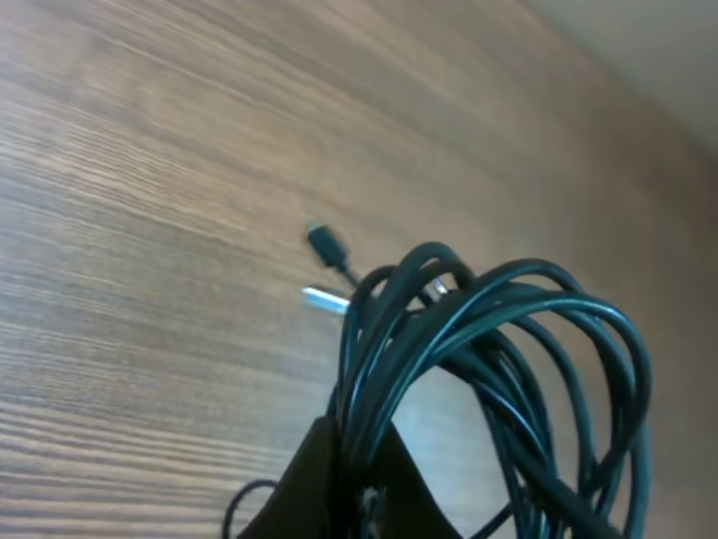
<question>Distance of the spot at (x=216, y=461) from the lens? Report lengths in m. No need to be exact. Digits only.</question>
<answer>0.30</answer>
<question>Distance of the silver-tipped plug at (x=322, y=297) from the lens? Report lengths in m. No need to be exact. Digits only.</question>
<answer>0.36</answer>
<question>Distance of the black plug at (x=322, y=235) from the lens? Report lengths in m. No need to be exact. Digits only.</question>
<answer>0.37</answer>
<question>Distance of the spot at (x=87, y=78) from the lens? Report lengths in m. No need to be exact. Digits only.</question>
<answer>0.30</answer>
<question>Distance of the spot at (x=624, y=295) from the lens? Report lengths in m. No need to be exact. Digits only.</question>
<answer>0.57</answer>
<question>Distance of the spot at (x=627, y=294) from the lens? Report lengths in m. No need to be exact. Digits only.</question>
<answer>0.58</answer>
